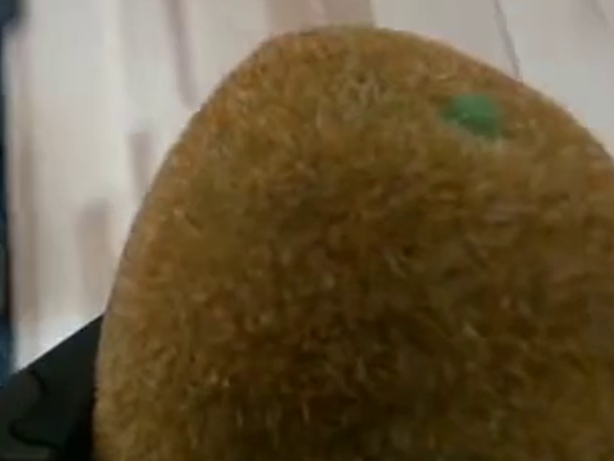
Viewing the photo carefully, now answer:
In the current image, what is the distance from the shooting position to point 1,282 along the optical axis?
1.100 ft

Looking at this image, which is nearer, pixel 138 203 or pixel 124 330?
pixel 124 330

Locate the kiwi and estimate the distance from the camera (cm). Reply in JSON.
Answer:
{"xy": [394, 312], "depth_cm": 5.7}

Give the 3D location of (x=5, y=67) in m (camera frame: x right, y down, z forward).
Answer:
(-0.185, -0.100, 0.380)

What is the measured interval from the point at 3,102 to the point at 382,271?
379 mm

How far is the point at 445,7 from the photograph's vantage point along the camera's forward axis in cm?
23.8

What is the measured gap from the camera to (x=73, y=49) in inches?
13.68

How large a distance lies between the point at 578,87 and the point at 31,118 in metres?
0.284

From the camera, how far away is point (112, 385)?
61 millimetres

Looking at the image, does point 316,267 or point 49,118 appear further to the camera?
point 49,118

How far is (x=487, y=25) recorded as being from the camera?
229 millimetres

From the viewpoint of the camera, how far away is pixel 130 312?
0.061 meters

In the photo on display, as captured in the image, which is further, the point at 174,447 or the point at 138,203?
the point at 138,203

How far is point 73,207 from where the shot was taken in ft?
1.072

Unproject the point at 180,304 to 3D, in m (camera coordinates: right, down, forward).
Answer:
(-0.012, 0.007, 0.059)

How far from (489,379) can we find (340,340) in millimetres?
13

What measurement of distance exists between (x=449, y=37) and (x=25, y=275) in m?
0.245

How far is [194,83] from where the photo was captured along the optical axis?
0.296 meters
